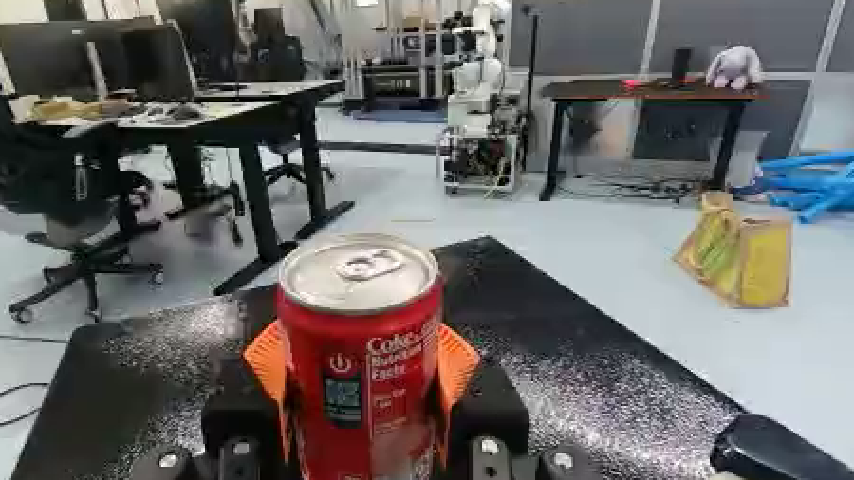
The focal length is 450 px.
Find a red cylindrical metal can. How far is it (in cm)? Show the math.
Location: (363, 427)
Opposite edges: (293, 379), (433, 379)
Span in the image = 433 - 293 = 140 px
Actual span ≈ 5.0 cm
Depth = focal length · actual span / span in the image = 450 · 5.0 / 140 = 16.1 cm
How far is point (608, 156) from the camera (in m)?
3.06
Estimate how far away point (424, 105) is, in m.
5.97
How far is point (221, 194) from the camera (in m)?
3.38
